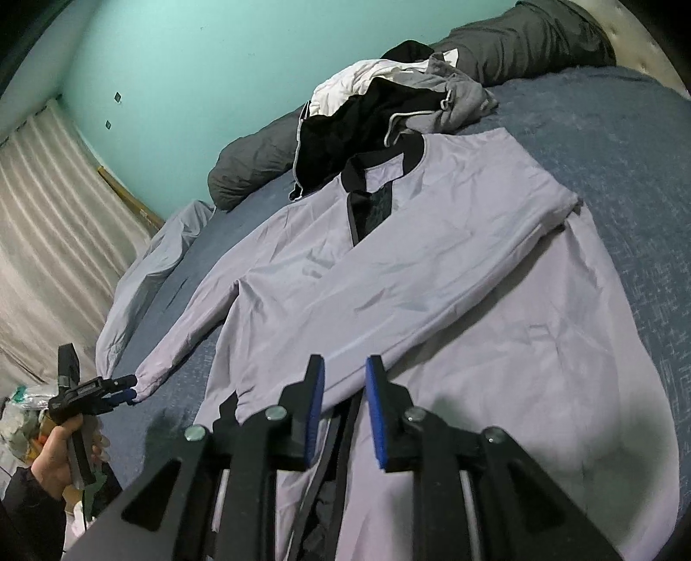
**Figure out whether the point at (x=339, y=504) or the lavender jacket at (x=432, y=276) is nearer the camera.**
the point at (x=339, y=504)

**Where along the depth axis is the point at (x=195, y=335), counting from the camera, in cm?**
~43.4 centimeters

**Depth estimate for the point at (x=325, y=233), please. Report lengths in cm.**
~38.3 centimeters

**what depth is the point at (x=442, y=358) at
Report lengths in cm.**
~17.4 centimeters

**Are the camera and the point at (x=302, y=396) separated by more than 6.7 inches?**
no

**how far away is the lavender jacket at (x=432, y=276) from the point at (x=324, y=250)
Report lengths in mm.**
~180 millimeters

